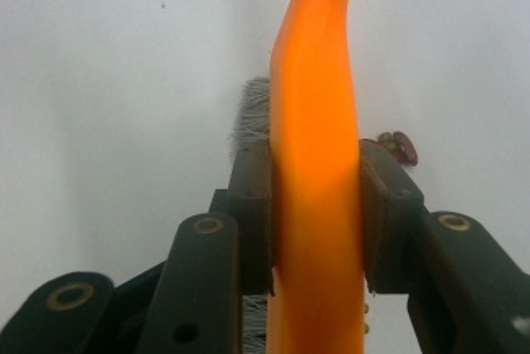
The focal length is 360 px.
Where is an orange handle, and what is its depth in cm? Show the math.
Position in the image: (315, 302)
Edges: (274, 174), (357, 174)
Size in pixels = 357 - 274 = 83 px
Actual size ≈ 2.1 cm
Distance from the camera = focal length × actual size / size in pixels = 360 × 2.1 / 83 = 9.1 cm
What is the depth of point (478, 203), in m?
0.155
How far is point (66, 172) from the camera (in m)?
0.154
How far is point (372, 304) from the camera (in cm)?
14.5
